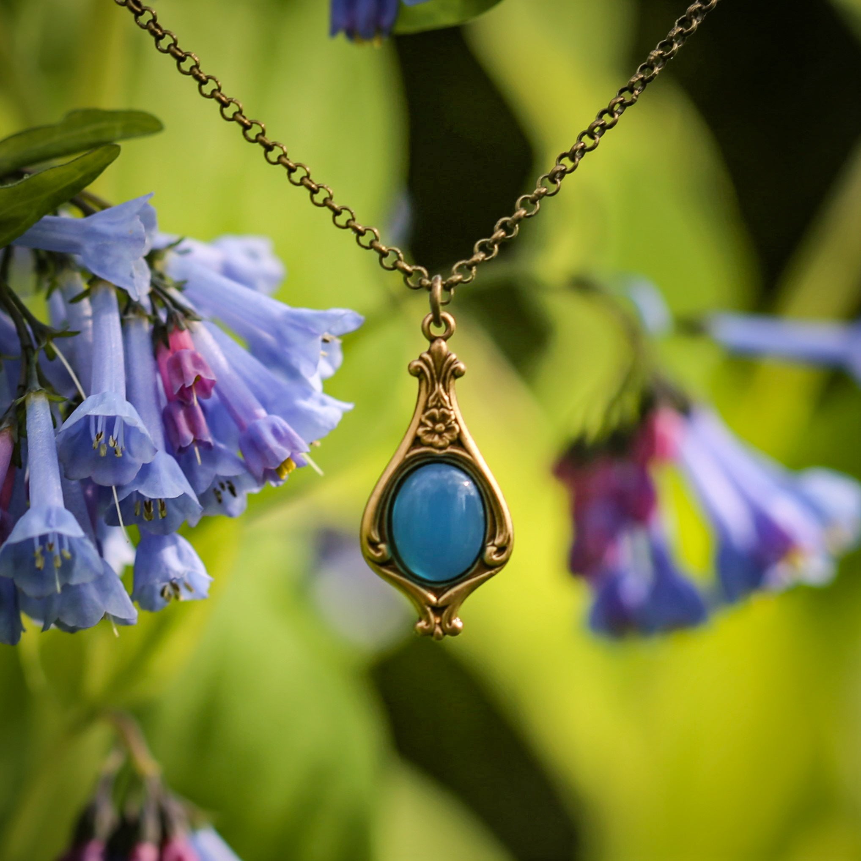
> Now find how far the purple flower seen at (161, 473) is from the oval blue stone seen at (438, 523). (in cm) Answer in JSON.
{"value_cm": 2.6}
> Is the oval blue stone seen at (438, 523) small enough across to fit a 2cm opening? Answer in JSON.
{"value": true}
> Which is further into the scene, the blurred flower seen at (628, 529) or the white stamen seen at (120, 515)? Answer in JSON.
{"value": "blurred flower"}
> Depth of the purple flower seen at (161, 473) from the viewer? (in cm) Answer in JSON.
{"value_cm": 11.6}
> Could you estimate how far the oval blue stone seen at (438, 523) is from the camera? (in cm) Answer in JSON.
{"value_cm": 12.9}
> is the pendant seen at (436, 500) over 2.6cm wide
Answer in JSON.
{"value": false}
